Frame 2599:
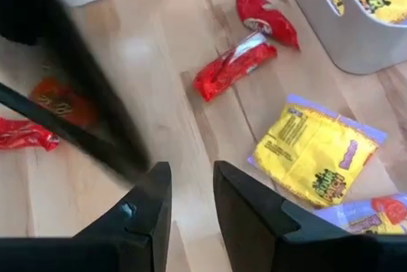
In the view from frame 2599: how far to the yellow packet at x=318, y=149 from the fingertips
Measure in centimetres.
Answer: 16.4
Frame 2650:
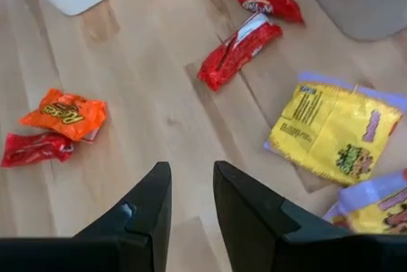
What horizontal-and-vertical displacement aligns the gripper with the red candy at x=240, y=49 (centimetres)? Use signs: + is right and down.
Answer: [4.9, -2.7]
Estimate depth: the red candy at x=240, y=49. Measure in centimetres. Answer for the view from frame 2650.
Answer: 26.5
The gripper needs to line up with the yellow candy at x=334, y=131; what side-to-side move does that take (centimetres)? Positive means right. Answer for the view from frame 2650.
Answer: 11.1
